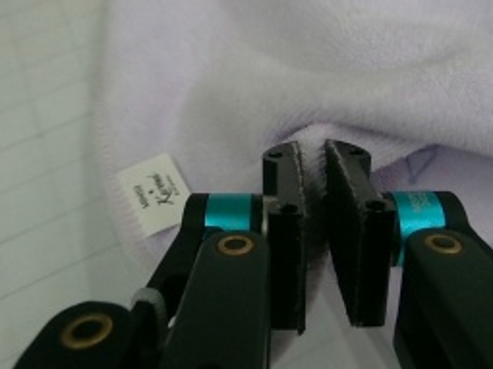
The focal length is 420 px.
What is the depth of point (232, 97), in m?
0.151
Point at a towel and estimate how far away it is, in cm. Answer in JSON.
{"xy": [439, 26], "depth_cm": 16.2}
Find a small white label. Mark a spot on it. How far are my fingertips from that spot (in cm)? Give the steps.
Where the fingertips would meet: pixel (301, 186), depth ≈ 11.2 cm
Small white label: pixel (153, 192), depth ≈ 13.4 cm
Ahead = object depth - fingertip depth = 13.4 - 11.2 = 2.2 cm
Right of the fingertips ≈ -4.5 cm
Down from the fingertips ≈ 0.3 cm
Distance = √(ahead² + right² + down²) = √(2.2² + (-4.5)² + 0.3²) = 5.0 cm
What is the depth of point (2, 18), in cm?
20.0
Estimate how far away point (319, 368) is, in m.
0.118
